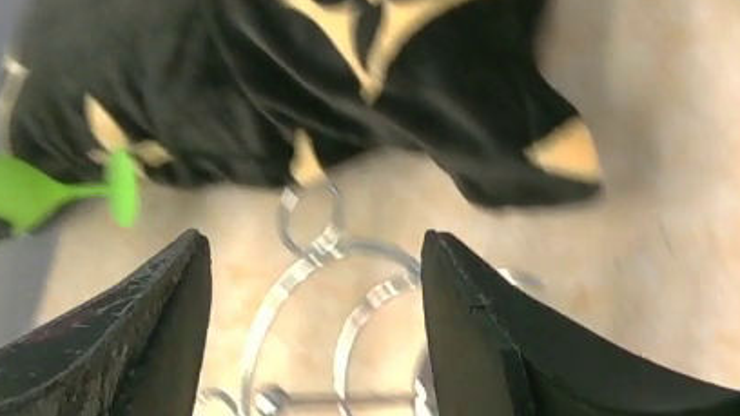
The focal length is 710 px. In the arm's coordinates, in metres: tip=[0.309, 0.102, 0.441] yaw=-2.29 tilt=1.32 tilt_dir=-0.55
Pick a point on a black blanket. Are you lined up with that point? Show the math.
Black blanket: at (320, 2)
Spot straight below the gripper: (669, 382)
Offset right in the picture ≈ -0.162 m
Offset up in the picture ≈ 0.257 m
Picture right, in the arm's axes = (cos(yaw), sin(yaw)) = (cos(-2.29), sin(-2.29)) = (-0.659, -0.752)
Picture up, in the arm's axes = (-sin(yaw), cos(yaw)) = (0.752, -0.659)
Move = offset right × picture right + offset up × picture up = -0.162 × (-0.659, -0.752) + 0.257 × (0.752, -0.659) = (0.300, -0.048) m
Goal = tip + move = (0.309, 0.102) + (0.300, -0.048) = (0.609, 0.054) m
Length of the move = √(0.300² + (-0.048)²) = 0.304 m
Lined up (within 0.02 m)? 0.304 ≥ 0.02, so no
